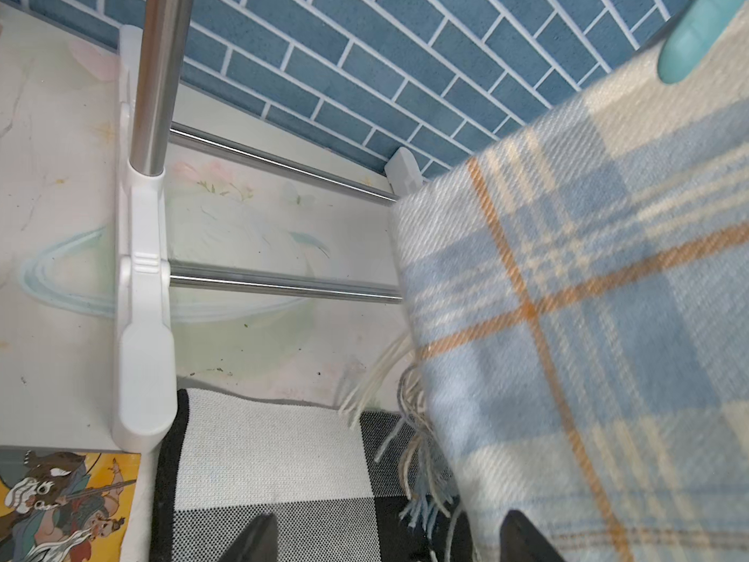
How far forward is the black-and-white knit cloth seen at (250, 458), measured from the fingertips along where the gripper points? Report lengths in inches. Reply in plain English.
Along the tool axis, the black-and-white knit cloth seen at (250, 458) sits beyond the tool tip by 5.5 inches.
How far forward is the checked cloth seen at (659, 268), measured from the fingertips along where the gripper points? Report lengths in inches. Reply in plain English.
Along the tool axis, the checked cloth seen at (659, 268) sits beyond the tool tip by 2.9 inches.
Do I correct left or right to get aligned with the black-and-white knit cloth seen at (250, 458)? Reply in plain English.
The side of the gripper that the black-and-white knit cloth seen at (250, 458) is on is the left.
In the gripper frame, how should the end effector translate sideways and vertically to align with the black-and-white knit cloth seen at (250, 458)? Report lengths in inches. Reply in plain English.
The alignment correction needed for the black-and-white knit cloth seen at (250, 458) in the tool frame is 4.1 inches left and 5.2 inches down.
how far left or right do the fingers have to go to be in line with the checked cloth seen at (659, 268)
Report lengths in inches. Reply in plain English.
The left-right offset of the checked cloth seen at (659, 268) with respect to the end effector is 4.3 inches right.
